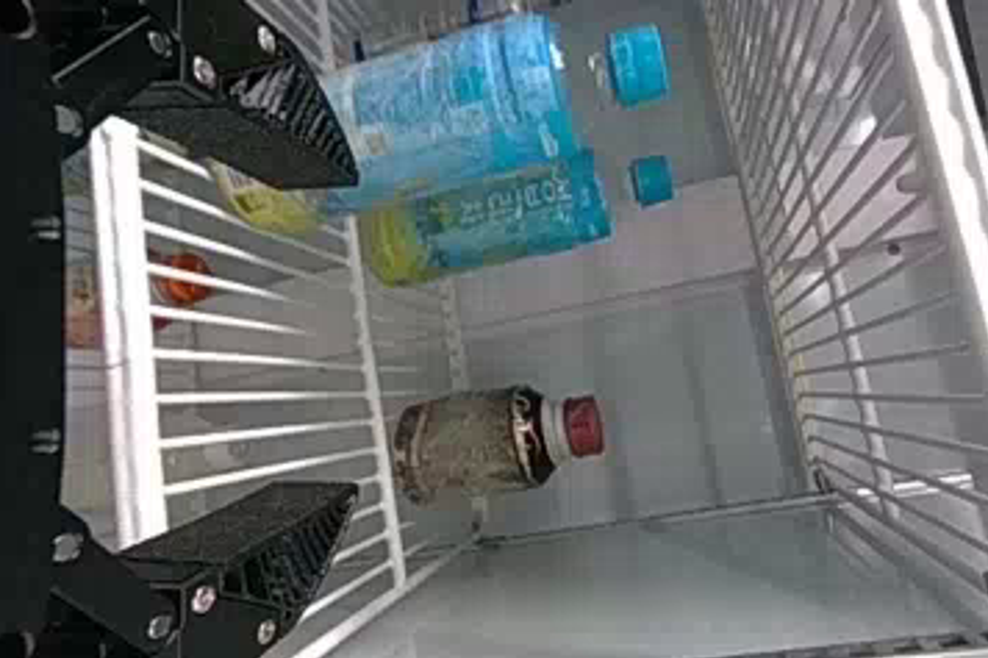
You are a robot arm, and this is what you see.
<question>Checking: how far is the bottle at (484, 442) from the red cap at (584, 415)? Round it.</question>
<answer>6cm</answer>
<question>How wide should I open the fingers to get around the bottle at (484, 442)? Round it.</question>
<answer>6cm</answer>
<question>Actual length of the bottle at (484, 442), please. Round it.</question>
<answer>13cm</answer>
<question>I'd like the distance from the camera to the red cap. Round it.</question>
<answer>37cm</answer>
